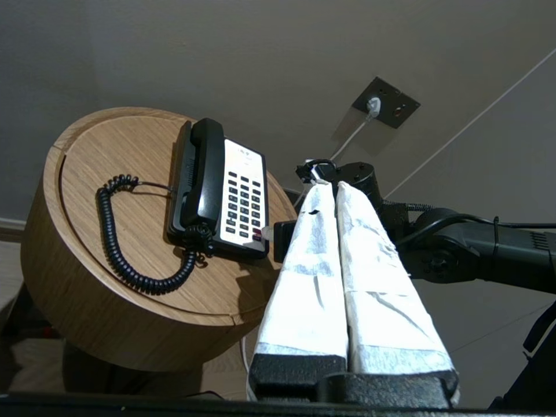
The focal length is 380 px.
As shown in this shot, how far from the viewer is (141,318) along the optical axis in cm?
43.3

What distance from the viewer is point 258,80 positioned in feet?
2.51

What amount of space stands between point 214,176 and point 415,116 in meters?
0.65

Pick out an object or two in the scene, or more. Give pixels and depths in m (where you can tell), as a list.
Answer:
- black coiled cord [111, 244]
- long black plastic phone handset [203, 168]: 0.525 m
- round wooden bedside table [100, 300]: 0.429 m

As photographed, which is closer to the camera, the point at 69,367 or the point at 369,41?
the point at 369,41

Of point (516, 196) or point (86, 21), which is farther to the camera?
point (516, 196)

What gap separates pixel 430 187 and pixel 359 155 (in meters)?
0.26

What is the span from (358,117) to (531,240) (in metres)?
0.60

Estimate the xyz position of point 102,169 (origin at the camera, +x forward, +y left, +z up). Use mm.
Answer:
(518, 236, 51)

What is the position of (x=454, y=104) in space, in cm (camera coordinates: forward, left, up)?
(96.7, -46.7, 27.4)

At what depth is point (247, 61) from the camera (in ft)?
2.38

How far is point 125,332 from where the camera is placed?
449 mm

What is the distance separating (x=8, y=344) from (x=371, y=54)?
103.3cm

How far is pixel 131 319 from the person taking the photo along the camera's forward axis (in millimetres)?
435

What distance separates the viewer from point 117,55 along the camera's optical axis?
2.159ft

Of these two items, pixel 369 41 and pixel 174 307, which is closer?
pixel 174 307

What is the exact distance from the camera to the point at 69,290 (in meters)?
0.44

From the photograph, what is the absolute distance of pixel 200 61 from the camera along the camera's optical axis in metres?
0.70
